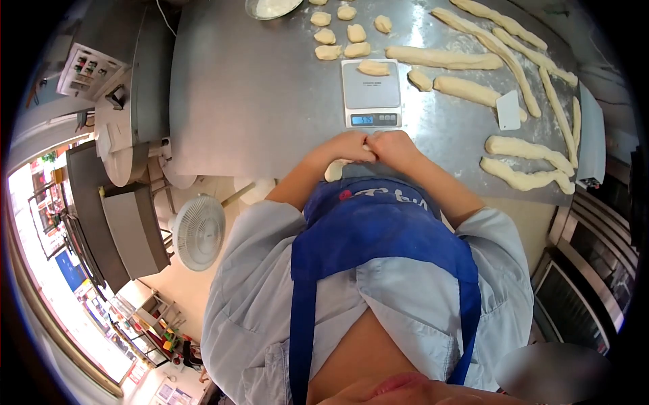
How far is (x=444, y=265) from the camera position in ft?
0.58

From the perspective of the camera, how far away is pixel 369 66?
423 mm

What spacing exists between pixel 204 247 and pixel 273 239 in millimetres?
621

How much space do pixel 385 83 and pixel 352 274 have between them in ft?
1.51

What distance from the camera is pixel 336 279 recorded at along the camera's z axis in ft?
0.67

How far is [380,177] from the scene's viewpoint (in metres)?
0.47

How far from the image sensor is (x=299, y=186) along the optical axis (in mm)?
413

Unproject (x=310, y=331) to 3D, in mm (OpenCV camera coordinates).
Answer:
(-15, 123, 165)

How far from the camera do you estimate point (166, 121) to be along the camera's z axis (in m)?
0.60

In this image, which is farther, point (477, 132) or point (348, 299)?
point (477, 132)

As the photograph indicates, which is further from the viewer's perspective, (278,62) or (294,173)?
(278,62)

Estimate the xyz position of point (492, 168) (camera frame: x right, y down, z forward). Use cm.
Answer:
(50.0, -9.2, 47.9)

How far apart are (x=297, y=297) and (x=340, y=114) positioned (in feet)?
1.56

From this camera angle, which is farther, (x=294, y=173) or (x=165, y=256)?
(x=165, y=256)

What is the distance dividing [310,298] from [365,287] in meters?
0.05

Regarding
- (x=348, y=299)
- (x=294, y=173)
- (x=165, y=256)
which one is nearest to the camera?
(x=348, y=299)

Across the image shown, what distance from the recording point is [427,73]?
0.45 metres

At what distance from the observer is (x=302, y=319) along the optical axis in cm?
17.0

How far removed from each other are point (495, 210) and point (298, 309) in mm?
364

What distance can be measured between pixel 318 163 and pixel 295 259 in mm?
238

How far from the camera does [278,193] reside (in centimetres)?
40.0

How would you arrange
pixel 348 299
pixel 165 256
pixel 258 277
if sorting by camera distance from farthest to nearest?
pixel 165 256 > pixel 258 277 > pixel 348 299

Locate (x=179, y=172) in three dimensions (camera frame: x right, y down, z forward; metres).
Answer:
(-0.600, -0.109, 0.690)
